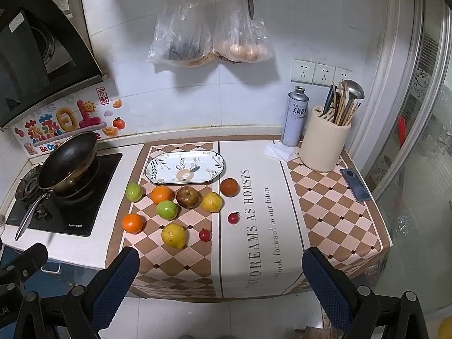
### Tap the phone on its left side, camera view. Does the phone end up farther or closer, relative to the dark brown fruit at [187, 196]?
farther

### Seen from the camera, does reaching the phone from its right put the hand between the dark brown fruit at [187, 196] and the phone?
no

